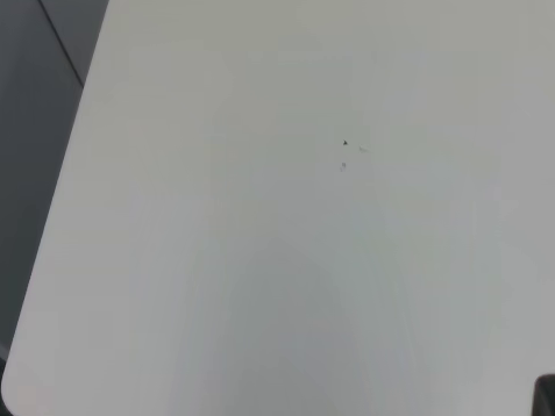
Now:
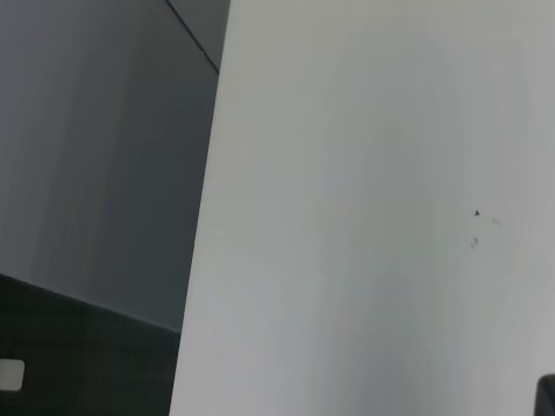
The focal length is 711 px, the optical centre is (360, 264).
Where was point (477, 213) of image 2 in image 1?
[345, 142]
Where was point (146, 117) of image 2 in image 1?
[17, 128]
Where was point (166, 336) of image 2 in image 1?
hidden
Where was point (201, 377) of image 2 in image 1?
[59, 282]
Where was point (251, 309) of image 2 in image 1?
[120, 220]
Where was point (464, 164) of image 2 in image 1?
[337, 102]
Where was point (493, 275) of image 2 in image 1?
[362, 193]
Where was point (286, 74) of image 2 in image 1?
[172, 24]
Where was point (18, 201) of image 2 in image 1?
out of view
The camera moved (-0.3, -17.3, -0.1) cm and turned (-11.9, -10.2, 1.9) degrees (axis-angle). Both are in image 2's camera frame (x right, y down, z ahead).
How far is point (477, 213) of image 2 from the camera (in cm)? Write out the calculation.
Match in image 1: (345, 142)
Lens distortion: small
Corrected for the turn = (345, 142) rotated by (11.9, 10.2, -1.9) degrees = (469, -23)
Shift in y = -23 - 213 = -236 px
Pixels from centre = -23 - 264 = -287 px
Depth = (focal length * move down - pixels from centre * move ahead) / shift = (711 * (-17.3) - (-287) * (-0.1)) / (-236) = (-12300.3 - 28.7) / (-236) = -12329 / (-236) = 52.2 cm
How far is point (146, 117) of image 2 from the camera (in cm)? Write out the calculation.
Match in image 1: (17, 128)
Lens distortion: small
Corrected for the turn = (17, 128) rotated by (11.9, 10.2, -1.9) degrees = (141, -9)
Shift in y = -9 - 117 = -126 px
Pixels from centre = -9 - 264 = -273 px
Depth = (focal length * move down - pixels from centre * move ahead) / shift = (711 * (-17.3) - (-273) * (-0.1)) / (-126) = (-12300.3 - 27.3) / (-126) = -12327.6 / (-126) = 97.8 cm
